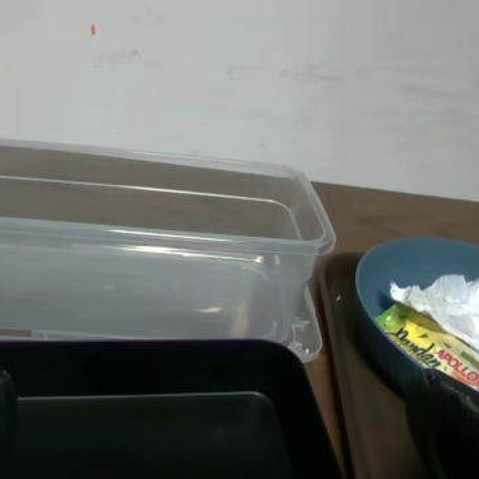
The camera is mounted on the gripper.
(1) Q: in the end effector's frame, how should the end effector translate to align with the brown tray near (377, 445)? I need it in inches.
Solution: 4.1 to the right, then 6.3 down
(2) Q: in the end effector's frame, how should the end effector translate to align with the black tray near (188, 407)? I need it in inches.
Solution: 0.6 to the left, then 5.7 down
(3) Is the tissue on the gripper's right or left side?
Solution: right
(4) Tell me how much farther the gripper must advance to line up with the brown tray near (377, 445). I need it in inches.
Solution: 4.5
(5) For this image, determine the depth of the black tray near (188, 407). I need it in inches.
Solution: 10.9
